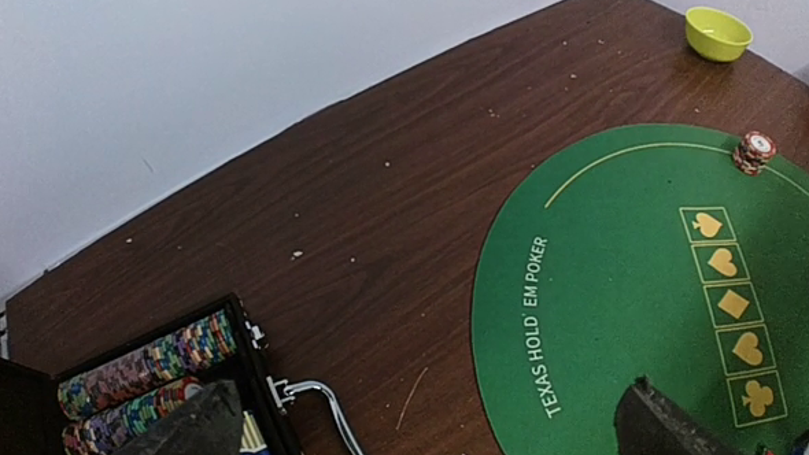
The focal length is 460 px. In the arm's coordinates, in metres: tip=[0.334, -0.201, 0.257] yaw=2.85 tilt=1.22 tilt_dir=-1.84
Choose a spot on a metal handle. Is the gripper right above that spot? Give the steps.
Metal handle: at (288, 391)
Going straight down, the gripper lands: below the image
Offset right in the image ≈ -0.123 m
Offset up in the image ≈ 0.076 m
Image right, in the arm's axes = (cos(yaw), sin(yaw)) = (cos(2.85), sin(2.85)) = (-0.958, 0.287)
Image up, in the arm's axes = (-sin(yaw), cos(yaw)) = (-0.287, -0.958)
Move = offset right × image right + offset up × image up = -0.123 × (-0.958, 0.287) + 0.076 × (-0.287, -0.958) = (0.096, -0.108) m
New position = tip + move = (0.334, -0.201) + (0.096, -0.108) = (0.430, -0.309) m
Length of the move = √(0.096² + (-0.108)²) = 0.144 m
Lined up (within 0.02 m)? 0.144 ≥ 0.02, so no
